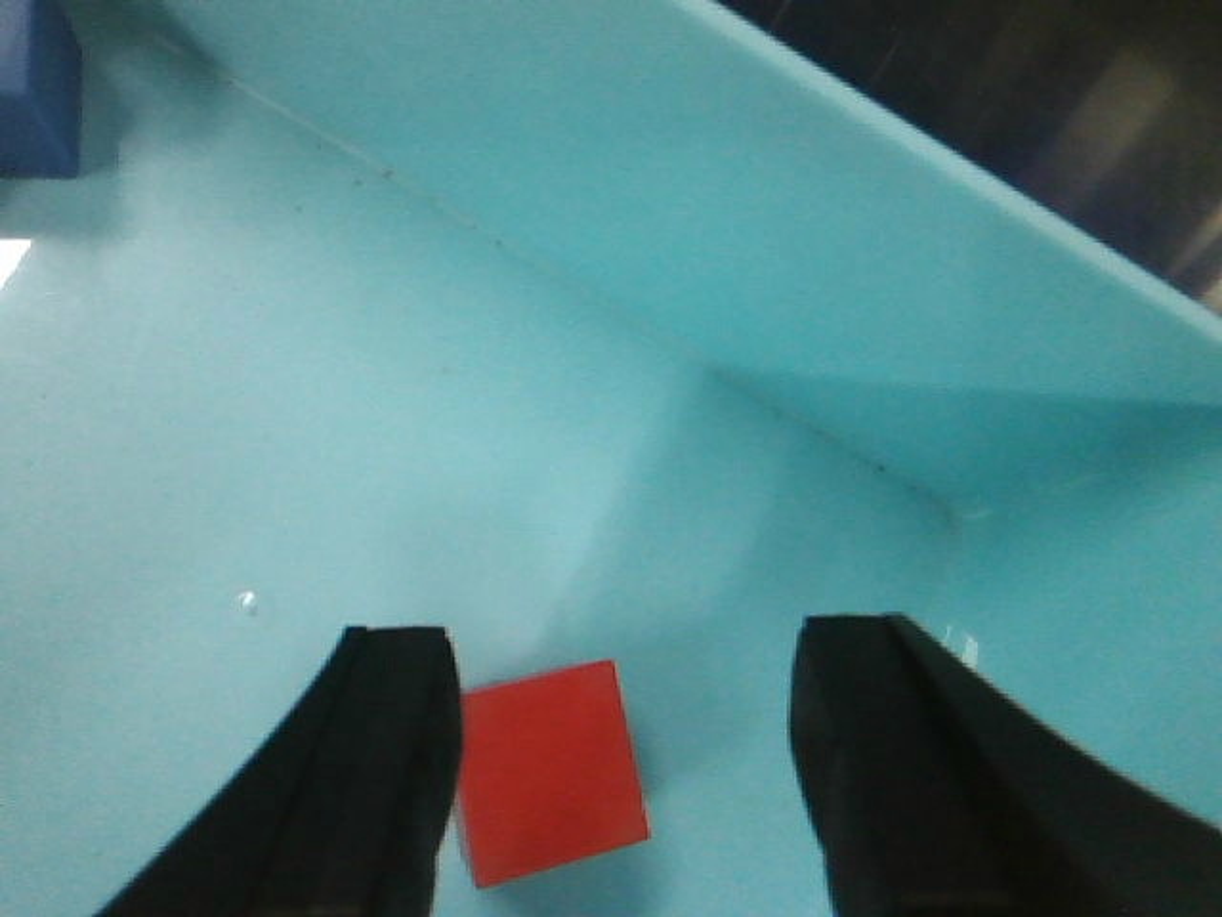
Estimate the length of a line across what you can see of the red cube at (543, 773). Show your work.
Real size ≈ 3.6 cm
Edges: (523, 679), (562, 862)
Size in pixels = sqrt((562 - 523)^2 + (862 - 679)^2) = 187 px
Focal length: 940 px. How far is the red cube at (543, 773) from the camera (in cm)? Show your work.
Distance = focal length * real size / size in pixels = 940 * 3.6 / 187 = 18.1 cm
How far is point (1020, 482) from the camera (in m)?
0.24
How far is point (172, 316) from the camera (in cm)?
23.0
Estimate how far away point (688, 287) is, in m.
0.23
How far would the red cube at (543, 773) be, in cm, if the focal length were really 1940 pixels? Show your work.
Distance = focal length * real size / size in pixels = 1940 * 3.6 / 187 = 37.3 cm
